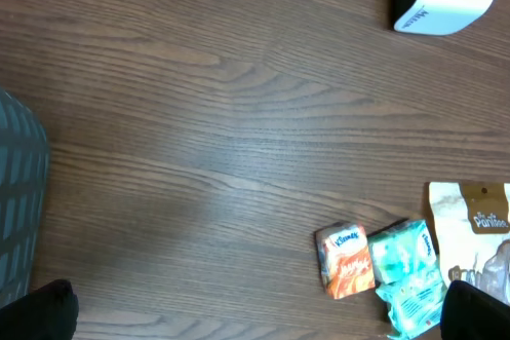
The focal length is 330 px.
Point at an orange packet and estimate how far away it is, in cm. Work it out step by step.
Pixel: (344, 255)
Edges: (337, 225), (351, 294)
Apparent size = √((351 − 337)² + (294 − 225)²) = 70 px
Physical size ≈ 7.8 cm
Distance = focal length × physical size / apparent size = 330 × 7.8 / 70 = 36.8 cm
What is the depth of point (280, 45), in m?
0.372
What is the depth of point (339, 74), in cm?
38.7
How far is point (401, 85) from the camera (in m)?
0.404
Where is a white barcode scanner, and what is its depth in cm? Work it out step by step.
Pixel: (426, 15)
Edges: (394, 15), (480, 15)
Apparent size = 480 − 394 = 86 px
Physical size ≈ 9.1 cm
Distance = focal length × physical size / apparent size = 330 × 9.1 / 86 = 34.9 cm
